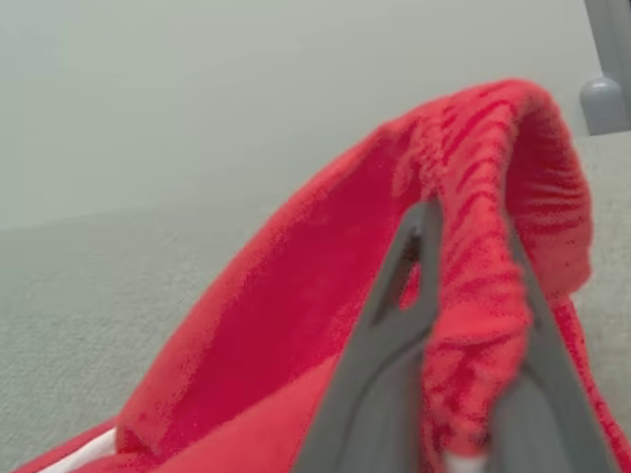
the spot at pixel [135, 187] distance from viewpoint: 918 mm.
measured distance the spot at pixel [175, 142] to the spot at pixel [71, 14]: 171 mm.
range to the spot at pixel [25, 154]: 955 mm.
depth to the spot at pixel [210, 253]: 395 mm.
the spot at pixel [210, 253] ↔ the spot at pixel [260, 161] distance: 419 mm.
closer to viewer the spot at pixel [391, 9] vs the spot at pixel [175, 142]: The spot at pixel [391, 9].
depth at the spot at pixel [260, 161]: 803 mm.
the spot at pixel [71, 14] range from camera: 764 mm.
